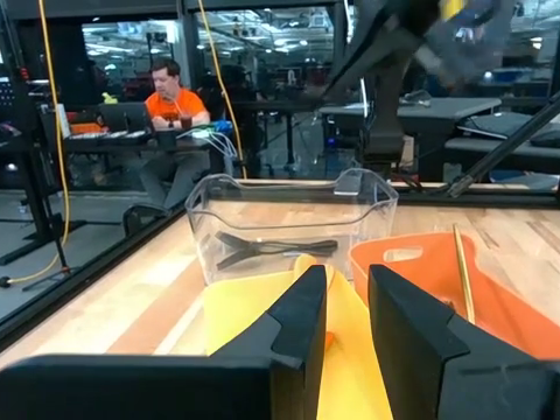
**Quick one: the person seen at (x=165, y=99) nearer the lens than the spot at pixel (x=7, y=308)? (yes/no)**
no

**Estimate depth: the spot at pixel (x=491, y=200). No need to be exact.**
0.70 m

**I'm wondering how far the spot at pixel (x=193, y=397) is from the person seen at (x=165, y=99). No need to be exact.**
2.72 m

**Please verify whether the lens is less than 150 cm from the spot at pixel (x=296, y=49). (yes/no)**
no

